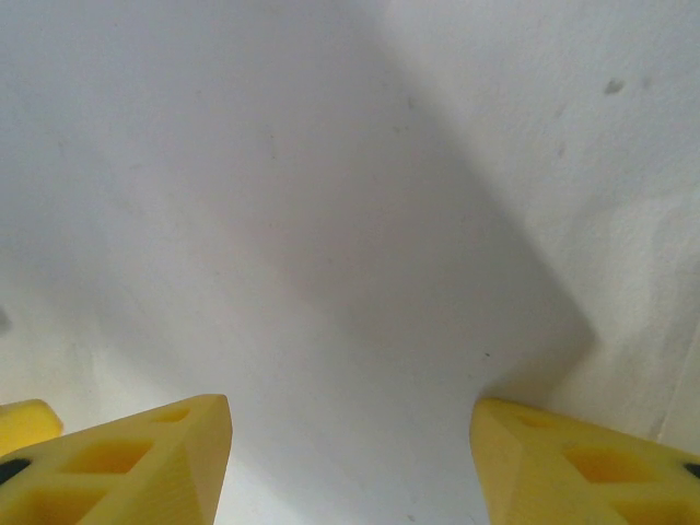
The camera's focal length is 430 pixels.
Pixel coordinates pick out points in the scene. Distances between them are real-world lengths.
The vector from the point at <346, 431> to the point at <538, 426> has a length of 5.6 cm.
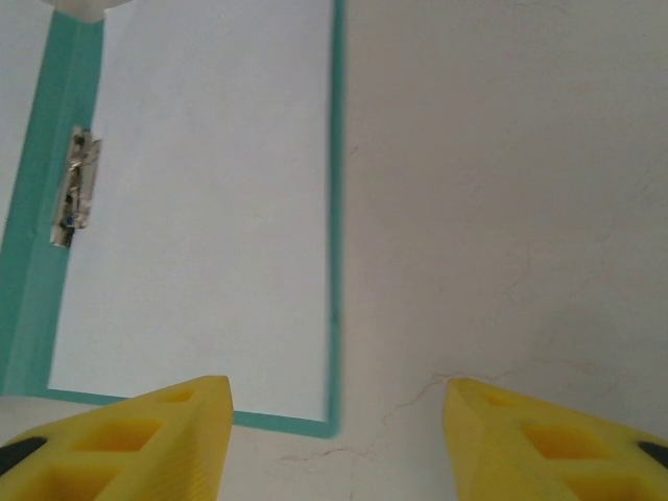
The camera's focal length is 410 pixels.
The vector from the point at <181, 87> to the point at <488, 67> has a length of 20.0 cm.
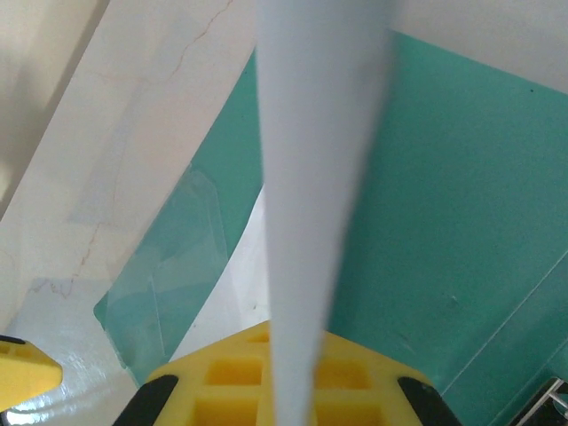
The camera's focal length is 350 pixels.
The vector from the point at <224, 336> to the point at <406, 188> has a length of 15.2 cm.
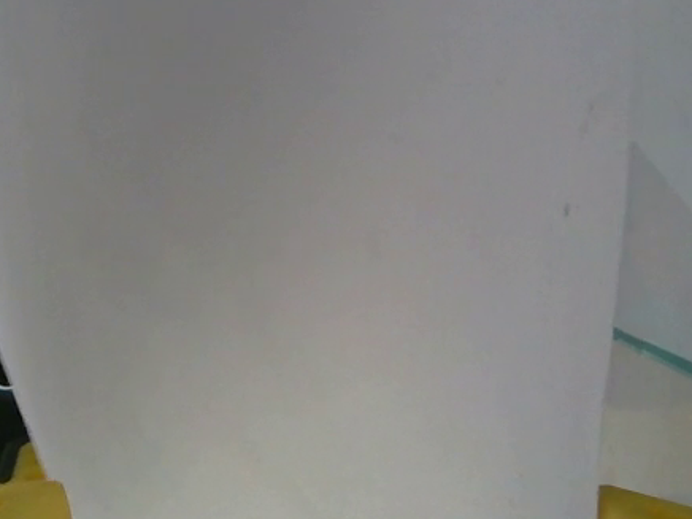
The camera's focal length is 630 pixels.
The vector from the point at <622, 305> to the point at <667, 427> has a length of 10.3 cm.
